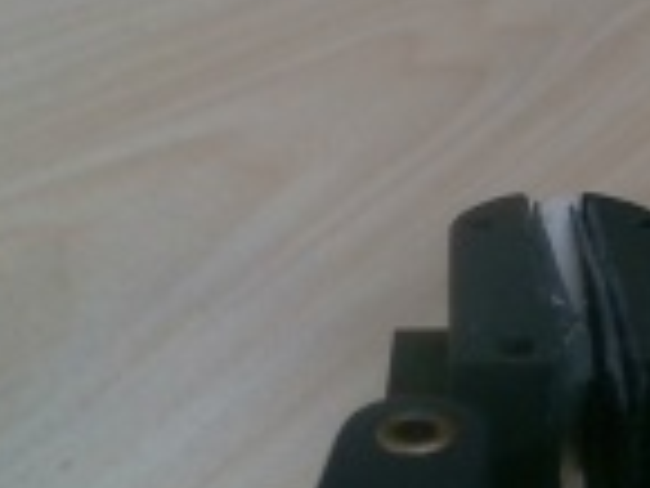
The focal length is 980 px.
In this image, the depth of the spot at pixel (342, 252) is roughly 9.3 inches.
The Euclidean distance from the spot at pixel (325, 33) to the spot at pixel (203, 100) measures 1.9 inches.
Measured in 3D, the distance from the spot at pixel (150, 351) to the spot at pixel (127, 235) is 1.1 inches.
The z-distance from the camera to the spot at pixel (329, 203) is 9.6 inches.
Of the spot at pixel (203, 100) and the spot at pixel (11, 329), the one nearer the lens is the spot at pixel (11, 329).
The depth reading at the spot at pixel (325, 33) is 10.9 inches.
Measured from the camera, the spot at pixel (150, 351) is 8.2 inches away.
